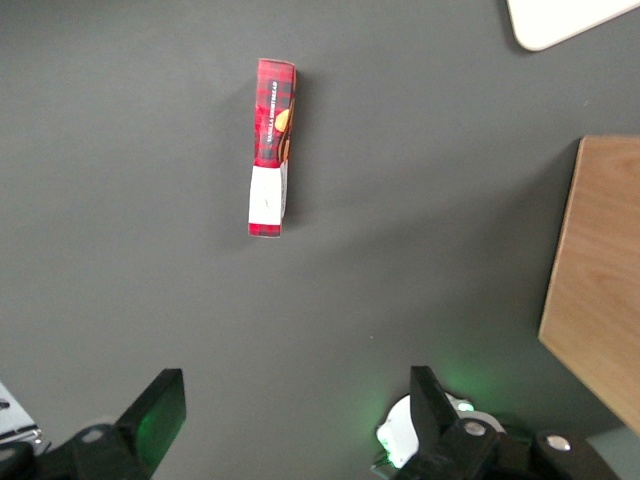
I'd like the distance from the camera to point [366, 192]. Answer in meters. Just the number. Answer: 0.595
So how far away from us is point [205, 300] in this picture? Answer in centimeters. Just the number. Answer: 64.2
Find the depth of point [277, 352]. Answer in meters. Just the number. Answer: 0.683
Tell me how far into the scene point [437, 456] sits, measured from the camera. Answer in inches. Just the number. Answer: 3.5
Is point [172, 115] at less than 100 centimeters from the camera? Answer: yes
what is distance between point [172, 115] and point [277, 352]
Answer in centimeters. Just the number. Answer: 41.8
